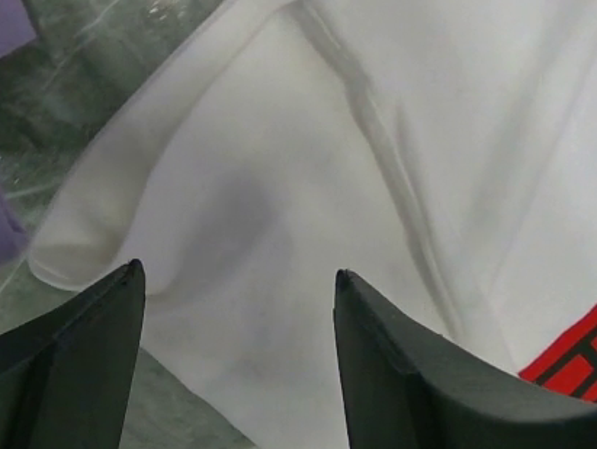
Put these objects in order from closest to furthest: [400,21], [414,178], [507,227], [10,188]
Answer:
1. [10,188]
2. [400,21]
3. [414,178]
4. [507,227]

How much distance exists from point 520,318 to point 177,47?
0.632 feet

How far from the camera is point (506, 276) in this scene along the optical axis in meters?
0.254

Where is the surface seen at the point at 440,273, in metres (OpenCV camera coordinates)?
(0.059, 0.021, 0.242)

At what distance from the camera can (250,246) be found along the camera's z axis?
0.210 m

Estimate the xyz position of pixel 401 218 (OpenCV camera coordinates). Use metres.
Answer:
(0.040, -0.002, 0.227)

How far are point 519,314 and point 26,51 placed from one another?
0.227 metres

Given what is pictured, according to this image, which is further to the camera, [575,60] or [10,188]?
[575,60]

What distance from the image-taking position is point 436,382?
7.8 centimetres

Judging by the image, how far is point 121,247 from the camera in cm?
19.4

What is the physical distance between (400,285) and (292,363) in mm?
54

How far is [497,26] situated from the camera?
0.694ft

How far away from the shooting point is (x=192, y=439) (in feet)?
0.757

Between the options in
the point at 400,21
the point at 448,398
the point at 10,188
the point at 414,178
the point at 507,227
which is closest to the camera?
the point at 448,398

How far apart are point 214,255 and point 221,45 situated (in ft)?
0.241

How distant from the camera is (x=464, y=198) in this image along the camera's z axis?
0.233m

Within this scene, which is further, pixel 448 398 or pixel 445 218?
pixel 445 218

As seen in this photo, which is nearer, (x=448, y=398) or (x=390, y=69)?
(x=448, y=398)

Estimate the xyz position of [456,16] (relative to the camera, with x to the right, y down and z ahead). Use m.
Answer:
(0.056, -0.074, 0.205)

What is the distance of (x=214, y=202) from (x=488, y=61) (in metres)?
0.115

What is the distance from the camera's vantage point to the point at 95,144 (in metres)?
0.179

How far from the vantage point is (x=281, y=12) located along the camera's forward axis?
0.184 meters

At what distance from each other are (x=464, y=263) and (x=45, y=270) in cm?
16.5
